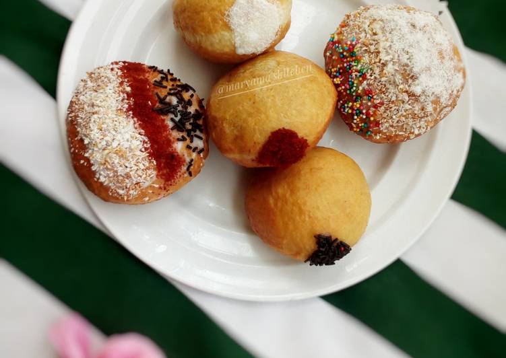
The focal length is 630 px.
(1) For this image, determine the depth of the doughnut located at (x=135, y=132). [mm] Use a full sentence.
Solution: Along the camera's viewing axis, the doughnut located at (x=135, y=132) is 337 mm out.
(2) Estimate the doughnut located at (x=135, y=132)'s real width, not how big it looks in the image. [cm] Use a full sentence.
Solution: The physical width of the doughnut located at (x=135, y=132) comes out to 7.6 cm.
